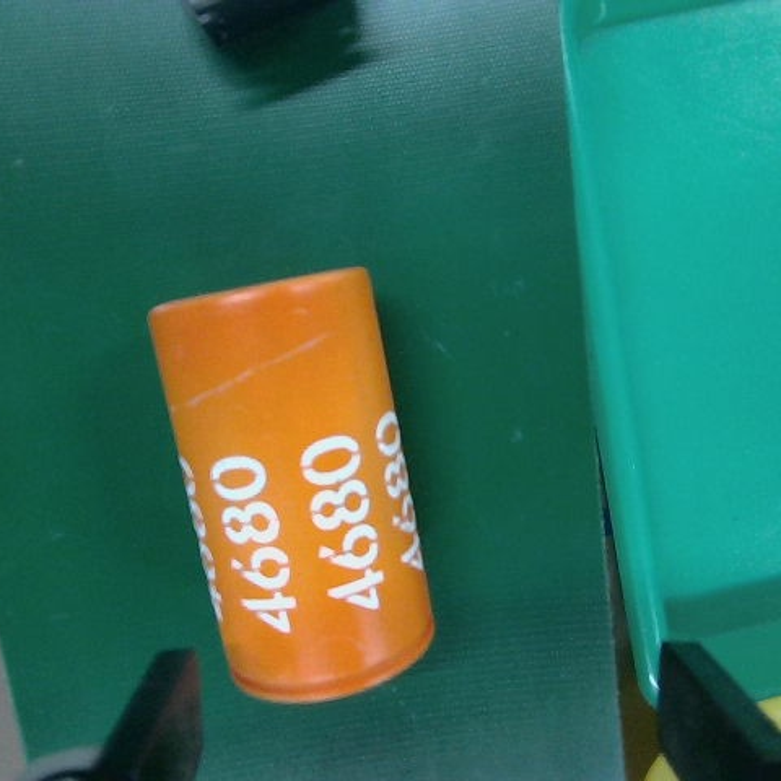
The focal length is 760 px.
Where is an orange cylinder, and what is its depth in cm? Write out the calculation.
Position in the image: (275, 383)
Edge pixels: (256, 286), (337, 697)
Size in the image = √((337 − 256)² + (697 − 286)²) = 419 px
Real size ≈ 7.8 cm
Distance from the camera = focal length × real size ÷ size in the image = 760 × 7.8 ÷ 419 = 14.1 cm
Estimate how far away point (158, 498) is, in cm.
17.5
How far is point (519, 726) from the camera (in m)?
0.19
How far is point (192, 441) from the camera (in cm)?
14.0
